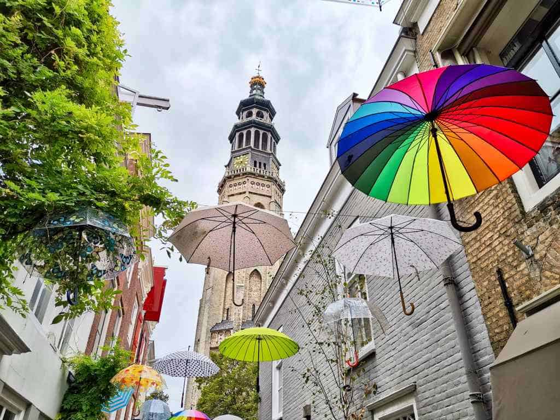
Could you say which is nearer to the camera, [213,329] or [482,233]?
[482,233]

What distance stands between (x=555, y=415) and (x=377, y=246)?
2.78 metres

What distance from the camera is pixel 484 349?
13.7 ft

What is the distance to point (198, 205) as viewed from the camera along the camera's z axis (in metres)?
4.27

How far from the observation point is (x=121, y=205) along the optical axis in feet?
11.1

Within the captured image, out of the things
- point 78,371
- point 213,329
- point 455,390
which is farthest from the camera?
point 213,329

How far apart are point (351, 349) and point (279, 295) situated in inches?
244

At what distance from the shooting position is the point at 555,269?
336 centimetres

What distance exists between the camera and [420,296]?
18.0ft

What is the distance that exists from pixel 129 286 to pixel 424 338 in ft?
42.9

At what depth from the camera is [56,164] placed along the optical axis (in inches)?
136

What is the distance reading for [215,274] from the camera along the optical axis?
132 feet

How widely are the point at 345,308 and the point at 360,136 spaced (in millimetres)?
3362

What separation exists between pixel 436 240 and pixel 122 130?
400cm

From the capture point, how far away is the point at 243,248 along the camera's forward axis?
4.66 m

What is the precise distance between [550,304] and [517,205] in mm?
1120

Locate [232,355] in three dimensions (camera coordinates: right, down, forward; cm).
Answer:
(-97, 297, 772)

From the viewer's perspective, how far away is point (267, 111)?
176ft

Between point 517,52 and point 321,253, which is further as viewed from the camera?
point 321,253

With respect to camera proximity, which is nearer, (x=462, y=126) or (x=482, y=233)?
(x=462, y=126)

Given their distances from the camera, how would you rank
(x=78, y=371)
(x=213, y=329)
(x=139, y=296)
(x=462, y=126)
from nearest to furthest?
(x=462, y=126) < (x=78, y=371) < (x=139, y=296) < (x=213, y=329)

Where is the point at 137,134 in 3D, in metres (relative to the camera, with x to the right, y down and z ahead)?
(-1.76, -0.93, 4.65)

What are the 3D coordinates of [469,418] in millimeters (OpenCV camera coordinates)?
(2060, 2262, 4098)
